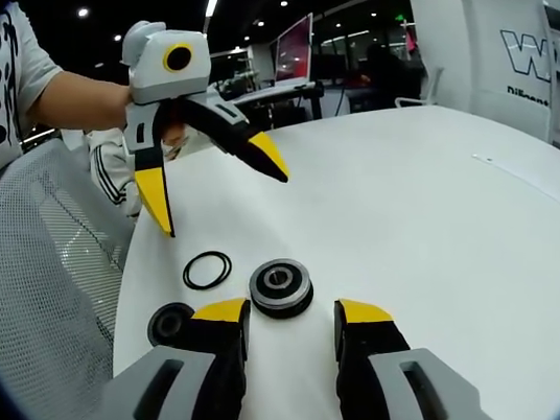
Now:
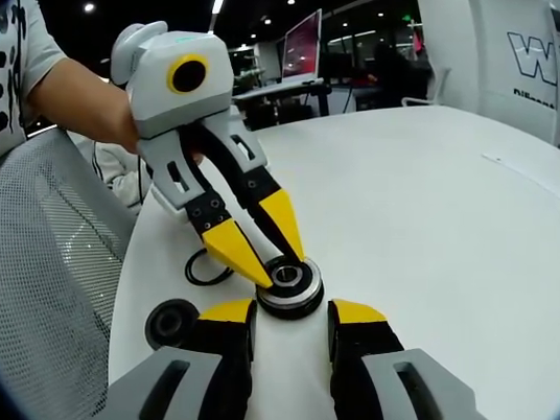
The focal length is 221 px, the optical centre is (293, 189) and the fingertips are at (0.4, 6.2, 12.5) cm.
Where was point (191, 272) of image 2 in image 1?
[189, 277]
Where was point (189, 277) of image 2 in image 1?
[187, 282]
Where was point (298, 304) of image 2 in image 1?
[289, 305]
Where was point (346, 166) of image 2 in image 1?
[337, 170]
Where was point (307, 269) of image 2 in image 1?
[297, 271]
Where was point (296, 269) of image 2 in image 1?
[286, 272]
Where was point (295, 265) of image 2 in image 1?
[285, 269]
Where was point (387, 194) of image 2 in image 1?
[376, 197]
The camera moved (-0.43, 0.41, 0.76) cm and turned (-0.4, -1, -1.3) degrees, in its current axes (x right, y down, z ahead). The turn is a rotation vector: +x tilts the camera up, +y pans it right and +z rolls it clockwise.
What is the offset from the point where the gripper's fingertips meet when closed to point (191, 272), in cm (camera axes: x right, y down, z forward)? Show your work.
Same point in image 1: (189, 277)
Lens distortion: too large to triangulate
Depth ≈ 16.3 cm
Right of the camera ≈ -8.5 cm
Down from the camera ≈ 6.9 cm
Offset = (right, down, depth) - fingertips = (-8.5, 6.9, 16.3) - (0.4, 6.2, 12.5) = (-8.9, 0.7, 3.8) cm
Between the fingers? no
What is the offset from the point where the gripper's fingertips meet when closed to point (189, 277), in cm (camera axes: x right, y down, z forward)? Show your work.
Same point in image 1: (187, 282)
Lens distortion: too large to triangulate
Depth ≈ 15.7 cm
Right of the camera ≈ -8.5 cm
Down from the camera ≈ 7.2 cm
Offset = (right, down, depth) - fingertips = (-8.5, 7.2, 15.7) - (0.4, 6.2, 12.5) = (-8.9, 1.0, 3.2) cm
Between the fingers? no
